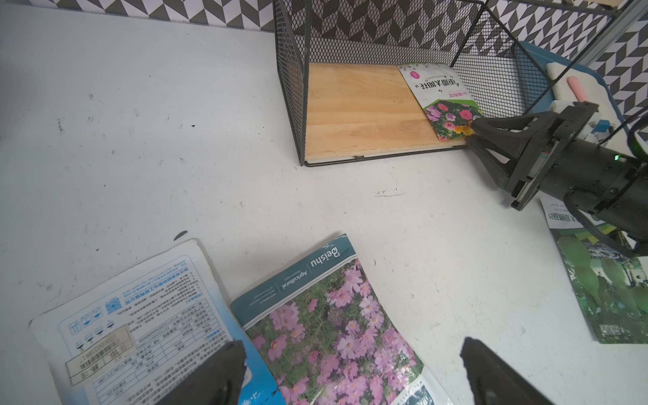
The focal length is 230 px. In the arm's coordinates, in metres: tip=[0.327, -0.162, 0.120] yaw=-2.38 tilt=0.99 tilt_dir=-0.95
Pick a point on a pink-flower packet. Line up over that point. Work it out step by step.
Pink-flower packet: pixel (333, 326)
Where the gripper would land: (314, 346)
Offset right in the image ≈ 0.015 m
Offset up in the image ≈ 0.014 m
Image right, in the arm's axes = (cos(yaw), sin(yaw)) = (cos(-2.38), sin(-2.38)) = (-0.724, -0.690)
Image up, in the arm's axes = (-sin(yaw), cos(yaw)) = (0.690, -0.724)
Move = offset right * image right + offset up * image up = 0.015 * (-0.724, -0.690) + 0.014 * (0.690, -0.724) = (-0.001, -0.020) m
Goal = tip + move = (0.327, -0.162) + (-0.001, -0.020) = (0.326, -0.182) m
Distance to move = sqrt((-0.001)^2 + (-0.020)^2) = 0.02002 m
Lined up already (within 0.02 m)? 0.02002 >= 0.02, so no
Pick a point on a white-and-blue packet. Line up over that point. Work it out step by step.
White-and-blue packet: pixel (140, 322)
Where the gripper would land: (314, 346)
Offset right in the image ≈ -0.127 m
Offset up in the image ≈ 0.015 m
Image right, in the arm's axes = (cos(yaw), sin(yaw)) = (cos(-2.38), sin(-2.38)) = (-0.724, -0.690)
Image up, in the arm's axes = (-sin(yaw), cos(yaw)) = (0.690, -0.724)
Move = offset right * image right + offset up * image up = -0.127 * (-0.724, -0.690) + 0.015 * (0.690, -0.724) = (0.102, 0.077) m
Goal = tip + move = (0.327, -0.162) + (0.102, 0.077) = (0.429, -0.085) m
Distance to move = sqrt(0.102^2 + 0.077^2) = 0.128 m
Lined up already (within 0.02 m)? 0.128 >= 0.02, so no
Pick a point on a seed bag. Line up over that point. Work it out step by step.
Seed bag: pixel (438, 98)
Where the gripper would land: (314, 346)
Offset right in the image ≈ 0.175 m
Offset up in the image ≈ 0.314 m
Image right, in the arm's axes = (cos(yaw), sin(yaw)) = (cos(-2.38), sin(-2.38)) = (-0.724, -0.690)
Image up, in the arm's axes = (-sin(yaw), cos(yaw)) = (0.690, -0.724)
Move = offset right * image right + offset up * image up = 0.175 * (-0.724, -0.690) + 0.314 * (0.690, -0.724) = (0.090, -0.348) m
Goal = tip + move = (0.327, -0.162) + (0.090, -0.348) = (0.417, -0.510) m
Distance to move = sqrt(0.090^2 + (-0.348)^2) = 0.359 m
Lined up already (within 0.02 m)? 0.359 >= 0.02, so no
